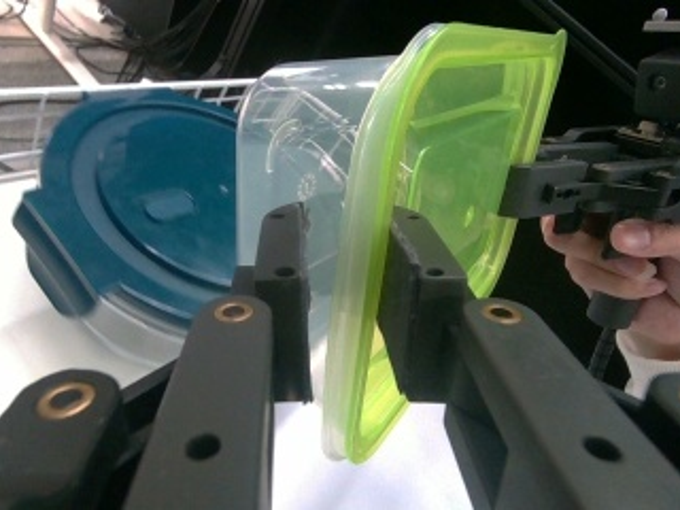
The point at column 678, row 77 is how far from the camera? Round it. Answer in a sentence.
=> The depth is 0.23 m.
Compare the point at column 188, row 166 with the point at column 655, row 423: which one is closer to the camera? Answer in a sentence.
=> The point at column 655, row 423 sits closer.
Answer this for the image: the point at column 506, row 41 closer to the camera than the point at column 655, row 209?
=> Yep.
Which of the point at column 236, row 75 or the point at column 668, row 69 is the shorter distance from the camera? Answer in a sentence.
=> It's the point at column 668, row 69.
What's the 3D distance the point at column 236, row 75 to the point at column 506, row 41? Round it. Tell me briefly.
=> About 1.34 m.
